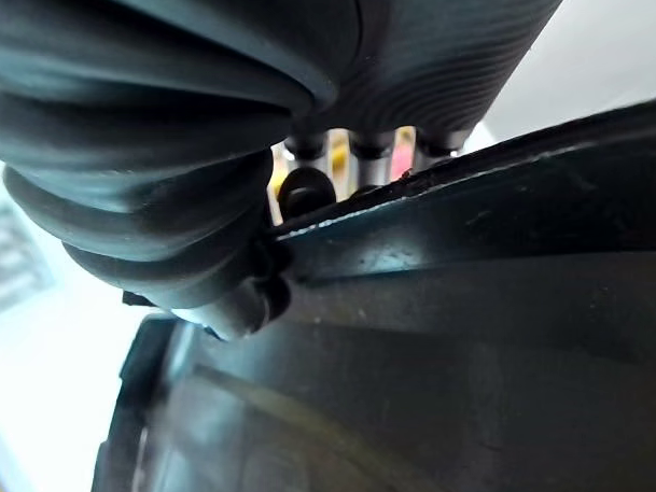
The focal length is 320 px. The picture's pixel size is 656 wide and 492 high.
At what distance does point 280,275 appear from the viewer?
0.098 metres

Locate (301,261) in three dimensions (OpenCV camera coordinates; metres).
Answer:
(-0.008, 0.004, 0.094)

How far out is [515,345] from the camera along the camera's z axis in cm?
7.2

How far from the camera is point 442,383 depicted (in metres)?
0.082

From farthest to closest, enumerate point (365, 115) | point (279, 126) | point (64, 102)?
point (365, 115)
point (279, 126)
point (64, 102)

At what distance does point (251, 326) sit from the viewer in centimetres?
9.4

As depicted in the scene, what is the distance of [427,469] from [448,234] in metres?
0.059

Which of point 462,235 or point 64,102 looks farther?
point 462,235

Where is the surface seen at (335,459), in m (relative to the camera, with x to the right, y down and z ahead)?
(0.002, 0.067, 0.099)

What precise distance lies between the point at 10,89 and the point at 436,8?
0.069 metres

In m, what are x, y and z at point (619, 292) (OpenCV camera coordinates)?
(0.054, 0.009, 0.062)

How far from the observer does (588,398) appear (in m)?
0.064

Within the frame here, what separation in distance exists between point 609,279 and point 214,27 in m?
0.078

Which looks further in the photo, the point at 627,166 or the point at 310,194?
the point at 310,194

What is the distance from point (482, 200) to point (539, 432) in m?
0.049

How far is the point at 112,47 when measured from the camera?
0.038 meters

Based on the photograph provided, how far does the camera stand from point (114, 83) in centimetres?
4.3

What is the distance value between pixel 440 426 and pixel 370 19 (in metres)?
0.089

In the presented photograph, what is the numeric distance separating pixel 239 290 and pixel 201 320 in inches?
0.57

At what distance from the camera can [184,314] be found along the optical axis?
0.082 metres

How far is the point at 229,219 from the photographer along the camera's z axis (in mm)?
66

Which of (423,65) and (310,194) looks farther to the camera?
(310,194)

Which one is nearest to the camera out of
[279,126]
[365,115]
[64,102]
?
[64,102]
